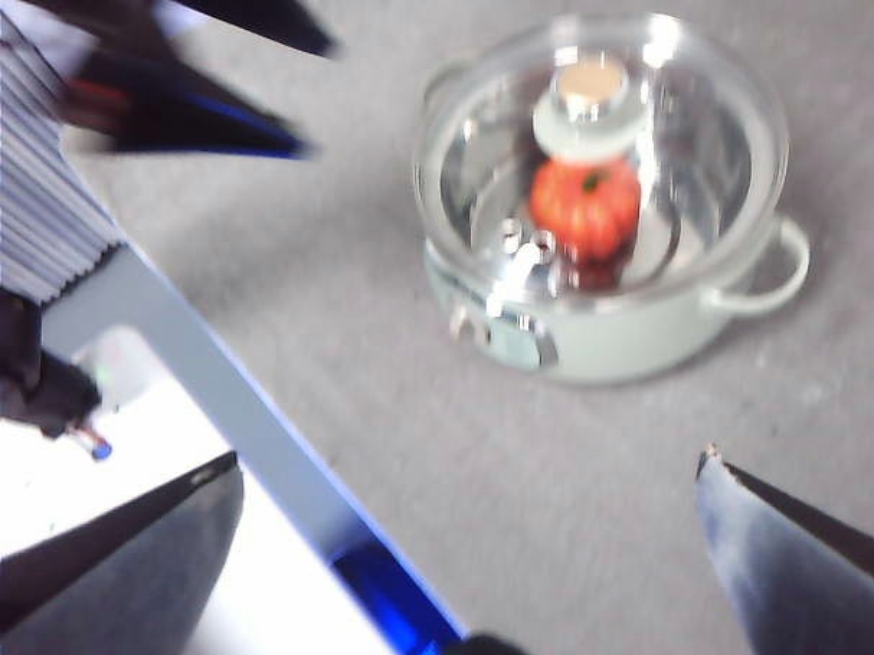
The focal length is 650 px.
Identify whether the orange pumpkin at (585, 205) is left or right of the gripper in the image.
Hmm, right.
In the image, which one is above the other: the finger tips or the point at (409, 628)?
The finger tips appear above the point at (409, 628) in the image.
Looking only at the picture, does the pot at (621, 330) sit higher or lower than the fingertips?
In the picture, the pot at (621, 330) appears higher than the fingertips.
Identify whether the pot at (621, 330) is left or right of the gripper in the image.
Hmm, right.
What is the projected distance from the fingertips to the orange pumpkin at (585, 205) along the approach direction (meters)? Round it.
0.33m forward.
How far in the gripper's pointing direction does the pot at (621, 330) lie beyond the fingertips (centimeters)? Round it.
Roughly 26cm ahead of the tips.
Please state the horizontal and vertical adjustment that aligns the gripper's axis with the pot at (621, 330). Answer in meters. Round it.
You'd move 0.09m right and 0.07m down.
